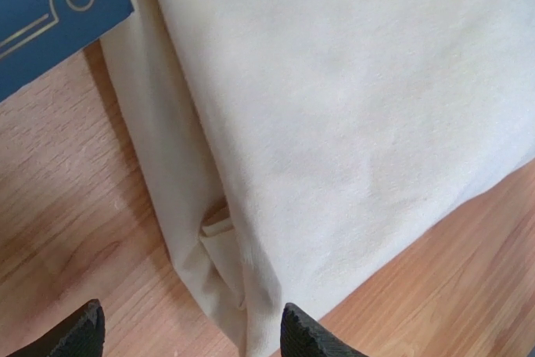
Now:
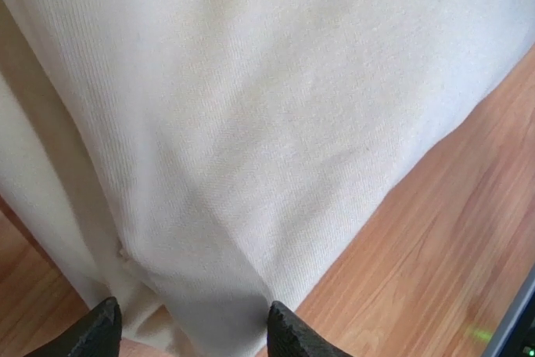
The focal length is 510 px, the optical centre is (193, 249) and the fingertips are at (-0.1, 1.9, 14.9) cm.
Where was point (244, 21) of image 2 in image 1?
[352, 81]
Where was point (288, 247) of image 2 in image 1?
[338, 257]
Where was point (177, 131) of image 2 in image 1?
[284, 159]
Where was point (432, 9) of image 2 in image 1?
[494, 97]
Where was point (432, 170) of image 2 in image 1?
[477, 209]
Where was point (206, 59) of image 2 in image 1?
[320, 105]
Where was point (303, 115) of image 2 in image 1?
[383, 163]
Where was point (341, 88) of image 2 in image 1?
[414, 147]
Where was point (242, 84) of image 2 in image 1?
[342, 131]
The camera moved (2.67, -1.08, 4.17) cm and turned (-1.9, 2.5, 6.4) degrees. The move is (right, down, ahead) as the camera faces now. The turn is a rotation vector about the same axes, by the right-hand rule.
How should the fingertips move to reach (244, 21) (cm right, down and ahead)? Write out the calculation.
Same point in image 1: (352, 81)
Lens distortion: small
Without the rotation = (352, 81) rotated by (1.9, -2.5, -6.4) degrees = (309, 49)
Disparity in x = 309 - 244 = 65 px
Pixels from centre = 309 - 193 = 116 px
Depth = (focal length · move right - pixels from centre · move ahead) / disparity = (510 · 2.67 - 116 · 4.17) / 65 = (1361.7 - 483.72) / 65 = 877.98 / 65 = 13.5 cm
Right of the camera = (x - centre x) · depth / focal length = (244 - 193) · 13.5 / 510 = 1.4 cm
Down from the camera = (y - centre y) · depth / focal length = (21 - 249) · 13.5 / 510 = -6.0 cm
From the fingertips = (right, down, depth) - fingertips = (1.4, -6.0, 13.5) - (-0.1, 1.9, 14.9) = (1.5, -7.9, -1.4) cm
Between the fingers? no
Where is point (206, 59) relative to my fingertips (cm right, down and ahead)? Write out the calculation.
Same point in image 1: (320, 105)
Lens distortion: small
Without the rotation = (320, 105) rotated by (1.9, -2.5, -6.4) degrees = (280, 76)
Disparity in x = 280 - 206 = 74 px
Pixels from centre = 280 - 193 = 87 px
Depth = (focal length · move right - pixels from centre · move ahead) / disparity = (510 · 2.67 - 87 · 4.17) / 74 = (1361.7 - 362.79) / 74 = 998.91 / 74 = 13.5 cm
Right of the camera = (x - centre x) · depth / focal length = (206 - 193) · 13.5 / 510 = 0.3 cm
Down from the camera = (y - centre y) · depth / focal length = (59 - 249) · 13.5 / 510 = -5.0 cm
From the fingertips = (right, down, depth) - fingertips = (0.3, -5.0, 13.5) - (-0.1, 1.9, 14.9) = (0.4, -6.9, -1.4) cm
Between the fingers? no
